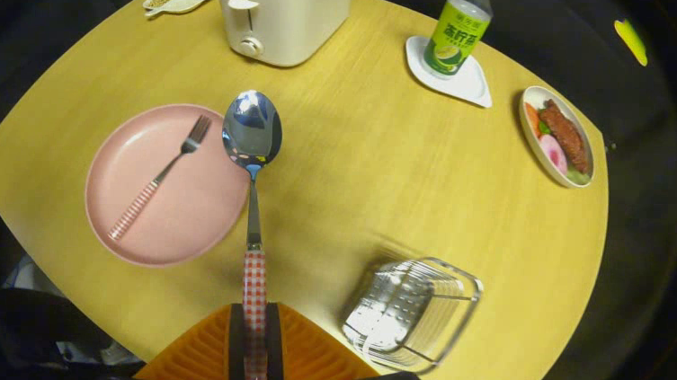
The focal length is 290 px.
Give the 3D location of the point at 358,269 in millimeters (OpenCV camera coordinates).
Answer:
(23, 90, 289)

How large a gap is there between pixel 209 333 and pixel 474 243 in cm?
30.2

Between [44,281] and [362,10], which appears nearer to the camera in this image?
[362,10]

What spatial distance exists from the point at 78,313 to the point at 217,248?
25.85 inches

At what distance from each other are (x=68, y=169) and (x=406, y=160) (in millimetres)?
441

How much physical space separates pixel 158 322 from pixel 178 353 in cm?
21.4

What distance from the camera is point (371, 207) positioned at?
12.48 inches

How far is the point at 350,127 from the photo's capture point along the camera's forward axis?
35.3 cm

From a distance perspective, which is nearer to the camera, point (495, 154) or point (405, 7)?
point (495, 154)

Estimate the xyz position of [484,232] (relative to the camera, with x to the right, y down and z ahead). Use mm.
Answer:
(180, 55, 324)

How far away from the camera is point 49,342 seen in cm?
31.6

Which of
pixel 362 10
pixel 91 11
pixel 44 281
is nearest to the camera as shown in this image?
pixel 362 10

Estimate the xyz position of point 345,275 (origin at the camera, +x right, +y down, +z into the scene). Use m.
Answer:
(0.010, 0.097, 0.285)

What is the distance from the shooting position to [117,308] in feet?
0.745

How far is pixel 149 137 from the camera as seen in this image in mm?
297

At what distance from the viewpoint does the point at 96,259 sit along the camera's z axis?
0.791ft

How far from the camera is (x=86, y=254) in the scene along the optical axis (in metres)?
0.240

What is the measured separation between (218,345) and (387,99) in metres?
0.372

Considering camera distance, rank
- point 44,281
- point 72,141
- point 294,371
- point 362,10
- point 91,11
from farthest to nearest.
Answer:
point 44,281
point 91,11
point 362,10
point 72,141
point 294,371

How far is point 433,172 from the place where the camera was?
344 millimetres

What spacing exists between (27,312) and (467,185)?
84.7cm

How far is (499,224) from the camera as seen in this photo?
331 millimetres

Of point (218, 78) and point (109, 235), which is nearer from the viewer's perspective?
point (109, 235)
